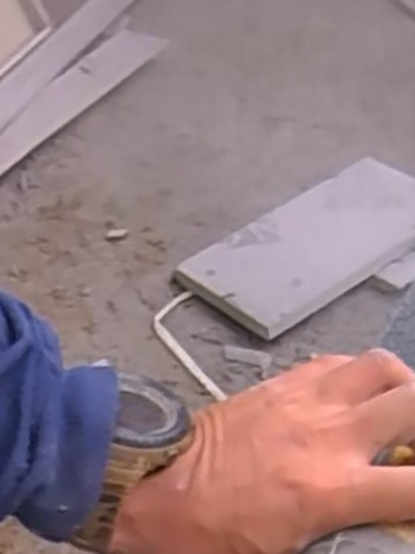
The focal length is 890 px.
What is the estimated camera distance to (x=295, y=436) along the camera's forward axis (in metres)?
0.35

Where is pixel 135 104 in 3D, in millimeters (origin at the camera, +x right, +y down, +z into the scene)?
(-89, -210, 1161)

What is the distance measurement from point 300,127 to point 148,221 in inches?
10.26

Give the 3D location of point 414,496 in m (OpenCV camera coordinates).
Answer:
(0.078, 0.082, 0.327)

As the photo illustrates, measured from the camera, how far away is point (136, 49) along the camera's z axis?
125.0 centimetres

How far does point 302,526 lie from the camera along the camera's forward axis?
33.1cm

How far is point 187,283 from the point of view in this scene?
912 millimetres

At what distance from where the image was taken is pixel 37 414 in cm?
32.4

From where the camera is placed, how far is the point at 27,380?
32.6 cm

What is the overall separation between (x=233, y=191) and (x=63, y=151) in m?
0.21

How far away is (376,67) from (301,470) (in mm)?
991

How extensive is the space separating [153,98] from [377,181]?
1.085 ft

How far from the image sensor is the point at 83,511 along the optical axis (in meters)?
0.34

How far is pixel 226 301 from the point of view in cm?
88.0

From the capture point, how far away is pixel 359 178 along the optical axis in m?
1.01

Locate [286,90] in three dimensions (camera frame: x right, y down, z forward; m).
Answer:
(0.103, -0.236, 1.202)

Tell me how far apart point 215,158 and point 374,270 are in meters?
0.29

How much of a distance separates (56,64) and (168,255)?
0.37 m
